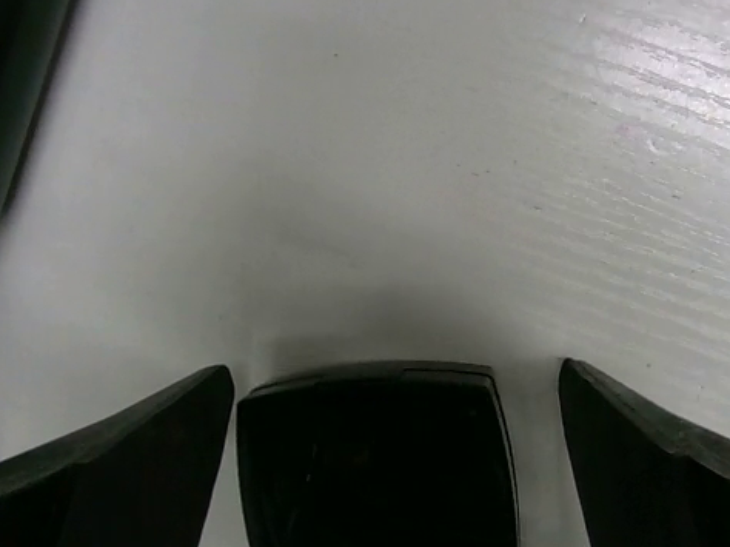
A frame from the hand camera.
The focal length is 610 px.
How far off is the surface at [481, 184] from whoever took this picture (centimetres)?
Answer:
14.7 centimetres
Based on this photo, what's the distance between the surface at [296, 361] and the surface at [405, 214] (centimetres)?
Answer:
4.8 centimetres
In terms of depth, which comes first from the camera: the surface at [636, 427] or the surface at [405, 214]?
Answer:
the surface at [636, 427]
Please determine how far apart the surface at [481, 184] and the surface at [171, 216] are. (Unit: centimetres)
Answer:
8.2 centimetres
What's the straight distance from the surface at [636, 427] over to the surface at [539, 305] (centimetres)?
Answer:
5.3 centimetres
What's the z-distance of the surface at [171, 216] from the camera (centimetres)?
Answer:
16.7 centimetres
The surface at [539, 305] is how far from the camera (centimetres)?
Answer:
14.7 centimetres
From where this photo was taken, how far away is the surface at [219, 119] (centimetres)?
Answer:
16.1 centimetres
